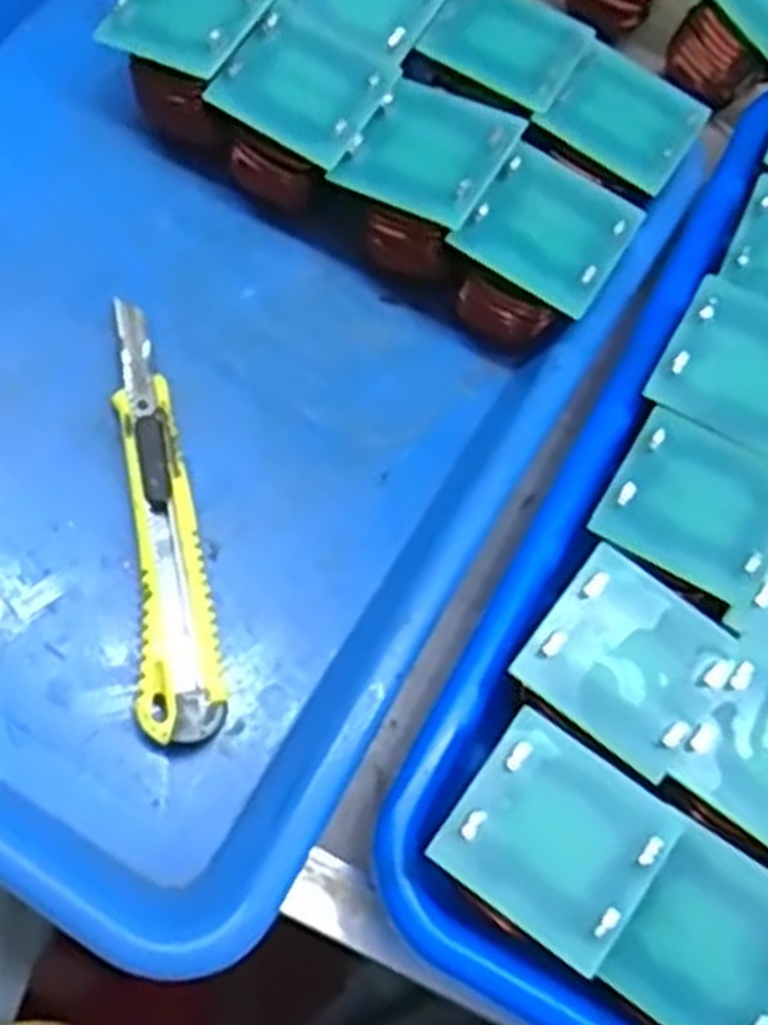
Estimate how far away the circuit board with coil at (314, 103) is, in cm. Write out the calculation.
Opposite edges: (353, 43), (243, 189)
Real size across the line of sight ≈ 6.1 cm
Size in the image = √((353 - 243)² + (189 - 43)²) = 183 px
Focal length ≈ 1070 px
Depth = focal length · real size / size in the image = 1070 · 6.1 / 183 = 35.7 cm
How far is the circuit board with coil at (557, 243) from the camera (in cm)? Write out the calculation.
Opposite edges: (585, 174), (482, 335)
Real size across the line of sight ≈ 6.2 cm
Size in the image = √((585 - 482)² + (335 - 174)²) = 191 px
Depth = focal length · real size / size in the image = 1070 · 6.2 / 191 = 34.7 cm
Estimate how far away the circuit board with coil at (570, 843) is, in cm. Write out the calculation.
Opposite edges: (471, 781), (640, 901)
Real size across the line of sight ≈ 5.1 cm
Size in the image = √((640 - 471)² + (901 - 781)²) = 207 px
Depth = focal length · real size / size in the image = 1070 · 5.1 / 207 = 26.4 cm
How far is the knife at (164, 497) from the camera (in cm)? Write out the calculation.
Opposite edges: (141, 311), (172, 746)
Real size across the line of sight ≈ 13.0 cm
Size in the image = √((172 - 141)² + (746 - 311)²) = 436 px
Depth = focal length · real size / size in the image = 1070 · 13.0 / 436 = 31.9 cm
